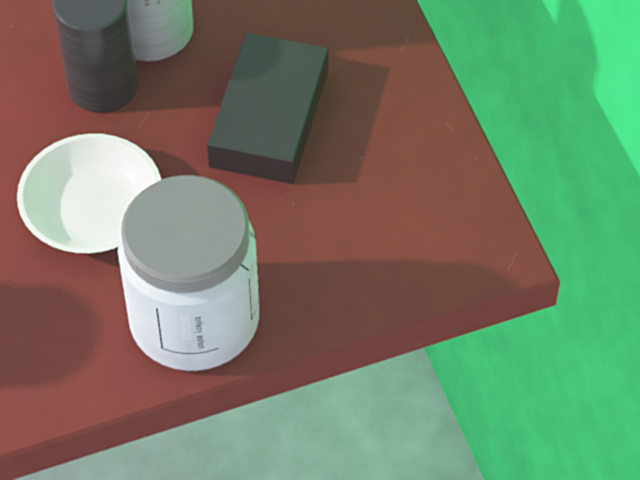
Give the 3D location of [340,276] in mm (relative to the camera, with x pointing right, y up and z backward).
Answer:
(12, -21, -1132)

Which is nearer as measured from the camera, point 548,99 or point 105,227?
point 105,227

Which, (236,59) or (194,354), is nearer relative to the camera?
(194,354)

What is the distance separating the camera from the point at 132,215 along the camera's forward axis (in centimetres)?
104.1

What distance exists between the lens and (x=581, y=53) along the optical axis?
1285 millimetres

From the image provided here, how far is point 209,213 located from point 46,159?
158mm

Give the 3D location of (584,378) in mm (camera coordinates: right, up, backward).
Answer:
(197, -103, -1487)

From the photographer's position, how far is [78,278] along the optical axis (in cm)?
113.2

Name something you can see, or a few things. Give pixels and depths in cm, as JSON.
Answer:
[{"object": "box", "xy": [268, 108], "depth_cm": 116.7}, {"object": "cylinder", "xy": [97, 52], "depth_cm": 114.6}]

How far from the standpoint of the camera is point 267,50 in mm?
1191

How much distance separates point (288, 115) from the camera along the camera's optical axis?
1.165m

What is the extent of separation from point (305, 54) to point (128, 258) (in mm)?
217

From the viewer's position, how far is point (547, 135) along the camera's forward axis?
1.401 meters

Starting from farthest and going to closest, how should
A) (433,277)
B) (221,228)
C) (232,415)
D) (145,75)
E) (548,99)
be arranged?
(232,415)
(548,99)
(145,75)
(433,277)
(221,228)

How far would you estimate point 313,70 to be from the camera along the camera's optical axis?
118.3 cm

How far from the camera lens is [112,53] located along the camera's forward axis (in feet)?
3.780

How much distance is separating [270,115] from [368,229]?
0.292ft

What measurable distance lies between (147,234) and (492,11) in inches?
19.08
